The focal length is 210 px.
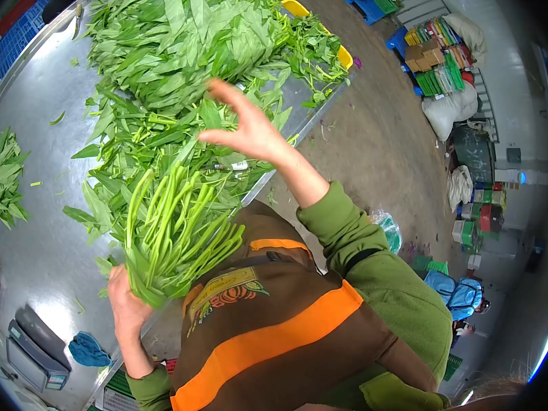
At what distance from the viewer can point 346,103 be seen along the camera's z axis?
168.1cm

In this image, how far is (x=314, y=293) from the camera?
21.5 centimetres

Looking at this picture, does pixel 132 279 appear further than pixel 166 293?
No

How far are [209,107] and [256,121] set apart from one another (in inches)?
10.57

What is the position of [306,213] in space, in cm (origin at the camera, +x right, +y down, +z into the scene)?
(5.5, 1.3, 35.5)

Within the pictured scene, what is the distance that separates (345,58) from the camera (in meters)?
0.990

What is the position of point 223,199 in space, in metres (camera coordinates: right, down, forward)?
(-0.131, -0.015, 0.538)

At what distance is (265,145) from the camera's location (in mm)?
282

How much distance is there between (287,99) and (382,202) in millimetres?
1752

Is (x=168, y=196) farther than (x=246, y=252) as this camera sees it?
No

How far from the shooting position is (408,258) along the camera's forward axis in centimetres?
234.4

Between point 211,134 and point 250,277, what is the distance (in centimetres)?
20.5

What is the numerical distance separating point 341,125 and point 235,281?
175.7 cm

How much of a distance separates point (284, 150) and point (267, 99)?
1.239 ft

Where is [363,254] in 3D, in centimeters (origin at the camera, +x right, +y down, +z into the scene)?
(14.3, 7.8, 30.8)

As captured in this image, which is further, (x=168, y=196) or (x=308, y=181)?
(x=308, y=181)

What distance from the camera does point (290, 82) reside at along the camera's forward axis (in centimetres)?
62.3

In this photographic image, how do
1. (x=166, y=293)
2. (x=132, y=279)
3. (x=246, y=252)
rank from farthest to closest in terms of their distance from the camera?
(x=246, y=252) → (x=166, y=293) → (x=132, y=279)

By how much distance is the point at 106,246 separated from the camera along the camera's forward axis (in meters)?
0.433

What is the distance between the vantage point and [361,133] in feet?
5.837

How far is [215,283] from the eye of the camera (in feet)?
0.839

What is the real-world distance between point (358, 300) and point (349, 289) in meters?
0.021

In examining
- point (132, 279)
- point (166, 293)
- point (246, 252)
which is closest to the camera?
point (132, 279)
